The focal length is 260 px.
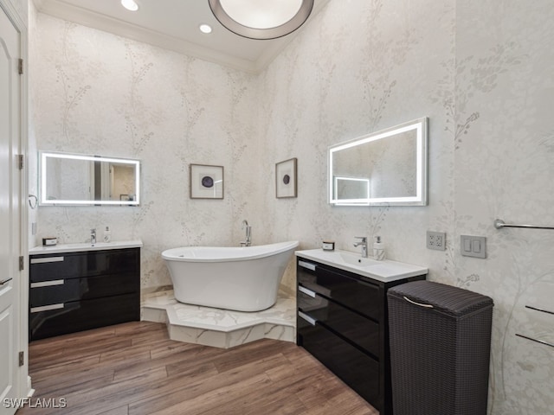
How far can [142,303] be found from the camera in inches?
117

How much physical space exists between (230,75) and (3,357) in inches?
148

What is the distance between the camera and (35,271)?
2416mm

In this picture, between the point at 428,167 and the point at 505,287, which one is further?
the point at 428,167

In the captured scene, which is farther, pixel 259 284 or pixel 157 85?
pixel 157 85

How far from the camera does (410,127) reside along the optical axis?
1.84 m

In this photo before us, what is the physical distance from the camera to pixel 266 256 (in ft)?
8.33

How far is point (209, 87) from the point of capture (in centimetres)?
366

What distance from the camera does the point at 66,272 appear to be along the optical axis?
8.30 feet

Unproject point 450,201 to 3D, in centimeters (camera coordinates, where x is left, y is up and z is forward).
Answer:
(-110, 4, 162)

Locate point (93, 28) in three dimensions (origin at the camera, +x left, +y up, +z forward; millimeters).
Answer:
(2130, 2090, 2988)

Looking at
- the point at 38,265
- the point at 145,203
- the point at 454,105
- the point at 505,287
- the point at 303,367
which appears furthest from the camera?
the point at 145,203

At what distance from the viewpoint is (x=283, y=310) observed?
2.71 metres

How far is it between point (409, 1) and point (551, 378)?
2.42 metres

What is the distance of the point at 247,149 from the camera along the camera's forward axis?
3.95 meters

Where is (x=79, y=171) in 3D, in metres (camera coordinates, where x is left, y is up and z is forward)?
(2.26, 0.41, 2.94)

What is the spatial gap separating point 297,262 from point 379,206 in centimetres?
87

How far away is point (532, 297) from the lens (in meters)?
1.26

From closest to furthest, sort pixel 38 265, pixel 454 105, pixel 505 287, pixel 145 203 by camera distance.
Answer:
pixel 505 287, pixel 454 105, pixel 38 265, pixel 145 203

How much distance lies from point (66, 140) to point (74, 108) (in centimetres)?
38

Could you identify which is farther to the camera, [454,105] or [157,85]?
[157,85]

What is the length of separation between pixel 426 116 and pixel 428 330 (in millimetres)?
1362

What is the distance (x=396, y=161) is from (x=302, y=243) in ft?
4.69
